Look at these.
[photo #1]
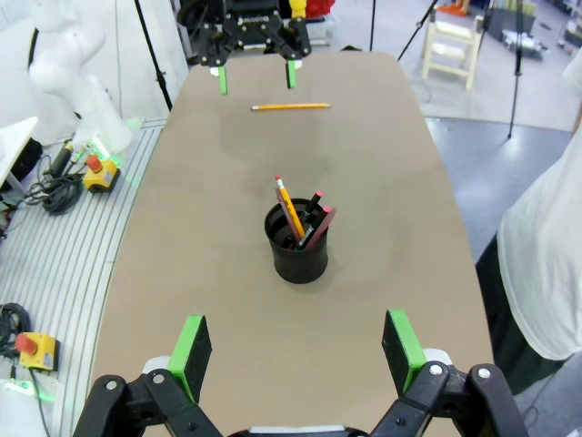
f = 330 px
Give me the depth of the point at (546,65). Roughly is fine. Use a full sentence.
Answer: The estimated depth of the point at (546,65) from the camera is 9 ft.
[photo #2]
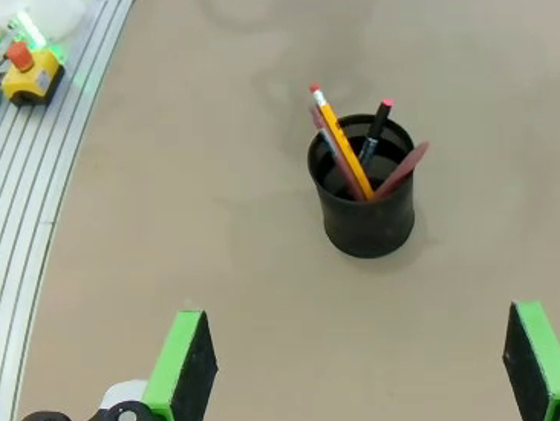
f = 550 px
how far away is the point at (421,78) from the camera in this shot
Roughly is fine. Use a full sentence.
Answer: The camera sees the point at (421,78) at a depth of 2 ft.
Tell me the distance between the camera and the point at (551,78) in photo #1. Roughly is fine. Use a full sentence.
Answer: The estimated depth of the point at (551,78) in photo #1 from the camera is 8 ft.
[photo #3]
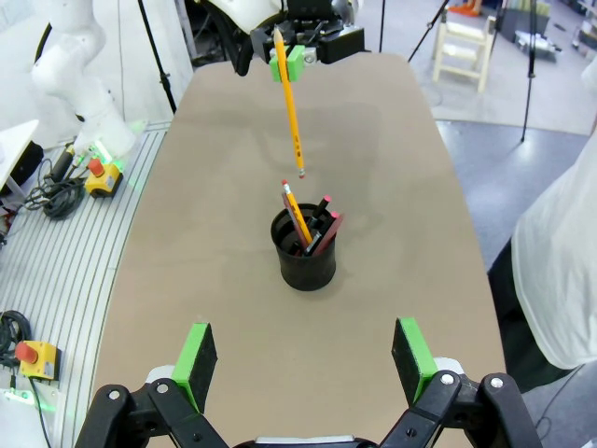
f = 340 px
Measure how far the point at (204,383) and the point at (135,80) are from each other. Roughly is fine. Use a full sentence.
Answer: The distance separating the point at (204,383) and the point at (135,80) is roughly 7 ft.
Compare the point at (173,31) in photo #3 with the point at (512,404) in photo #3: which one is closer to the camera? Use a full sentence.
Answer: In the comparison between the point at (173,31) in photo #3 and the point at (512,404) in photo #3, the closer to the camera is the point at (512,404) in photo #3.
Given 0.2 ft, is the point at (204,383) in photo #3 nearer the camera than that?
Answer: No
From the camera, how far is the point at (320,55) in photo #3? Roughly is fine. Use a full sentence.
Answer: The point at (320,55) in photo #3 lies at roughly 1 ft from the camera.
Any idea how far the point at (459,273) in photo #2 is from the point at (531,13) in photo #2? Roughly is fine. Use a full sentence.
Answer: The point at (531,13) in photo #2 lies at a distance from the point at (459,273) in photo #2 of about 1 ft.
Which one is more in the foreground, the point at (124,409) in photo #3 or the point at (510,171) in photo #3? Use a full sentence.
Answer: From the camera's viewpoint, the closer of the point at (124,409) in photo #3 and the point at (510,171) in photo #3 is the point at (124,409) in photo #3.
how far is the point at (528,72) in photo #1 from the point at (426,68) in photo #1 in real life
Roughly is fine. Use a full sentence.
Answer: As the crow flies, the point at (426,68) in photo #1 to the point at (528,72) in photo #1 is 5 ft.
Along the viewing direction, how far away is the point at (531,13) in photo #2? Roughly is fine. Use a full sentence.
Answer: The point at (531,13) in photo #2 sits 2 ft from the camera.
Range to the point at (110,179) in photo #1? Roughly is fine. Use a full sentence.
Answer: From the lens, the point at (110,179) in photo #1 is about 3 ft away.
